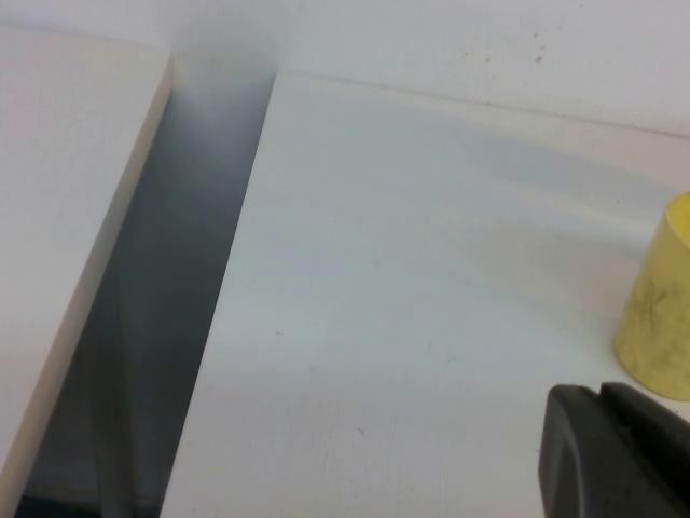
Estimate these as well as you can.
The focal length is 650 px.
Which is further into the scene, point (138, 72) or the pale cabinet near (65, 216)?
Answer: point (138, 72)
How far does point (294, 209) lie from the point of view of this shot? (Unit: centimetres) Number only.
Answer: 43.8
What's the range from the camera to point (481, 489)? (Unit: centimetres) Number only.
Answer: 29.1
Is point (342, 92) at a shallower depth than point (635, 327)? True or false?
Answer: false
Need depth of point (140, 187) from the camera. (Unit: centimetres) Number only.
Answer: 70.3
